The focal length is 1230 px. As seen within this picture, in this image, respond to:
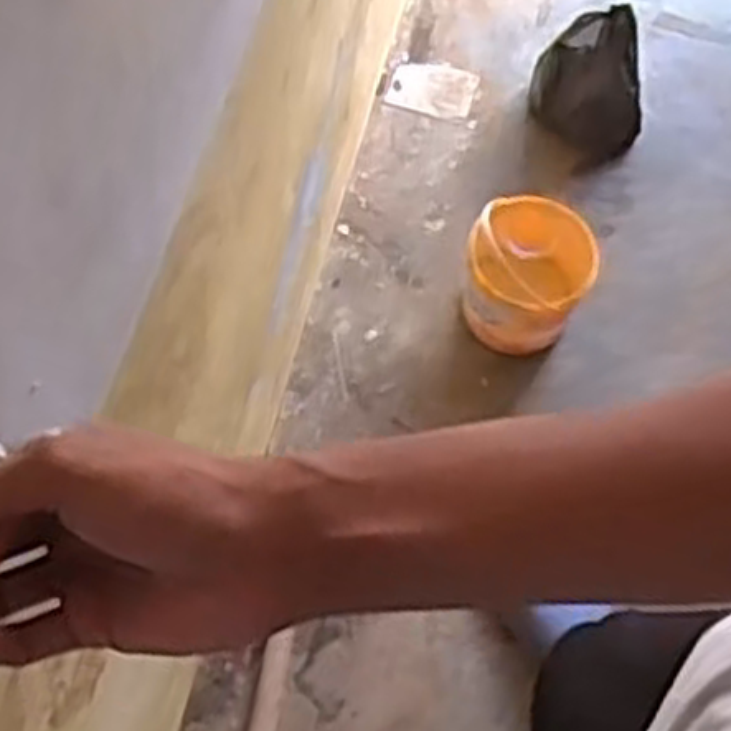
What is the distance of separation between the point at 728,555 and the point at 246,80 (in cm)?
56.4

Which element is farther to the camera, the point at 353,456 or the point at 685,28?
the point at 685,28

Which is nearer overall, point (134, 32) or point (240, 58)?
point (134, 32)

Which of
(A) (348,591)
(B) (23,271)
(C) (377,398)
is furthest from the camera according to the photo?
(C) (377,398)

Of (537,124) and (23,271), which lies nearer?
(23,271)

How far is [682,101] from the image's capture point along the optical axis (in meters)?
1.768

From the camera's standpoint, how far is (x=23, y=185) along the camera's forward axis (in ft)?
1.668

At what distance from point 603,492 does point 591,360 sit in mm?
1243

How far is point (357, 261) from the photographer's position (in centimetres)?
164.1

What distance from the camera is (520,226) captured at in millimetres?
1532

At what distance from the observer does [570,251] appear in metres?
1.555

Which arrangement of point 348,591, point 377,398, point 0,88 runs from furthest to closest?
1. point 377,398
2. point 0,88
3. point 348,591

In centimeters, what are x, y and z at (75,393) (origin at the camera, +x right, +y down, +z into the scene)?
(-15.4, 1.4, 65.4)

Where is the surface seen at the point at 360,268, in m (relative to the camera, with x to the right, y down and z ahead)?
(-0.006, -0.131, 1.641)

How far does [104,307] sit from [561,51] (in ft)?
3.622

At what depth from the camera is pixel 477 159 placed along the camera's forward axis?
167.5 centimetres

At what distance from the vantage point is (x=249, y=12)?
2.649ft

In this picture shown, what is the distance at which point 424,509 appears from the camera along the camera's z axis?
16.12 inches

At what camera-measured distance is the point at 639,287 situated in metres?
1.679

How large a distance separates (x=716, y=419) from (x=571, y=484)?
5.4 centimetres

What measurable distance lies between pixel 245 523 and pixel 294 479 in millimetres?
22

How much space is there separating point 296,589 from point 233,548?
0.025m

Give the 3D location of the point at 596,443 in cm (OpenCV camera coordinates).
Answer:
(7.7, 2.5, 42.3)
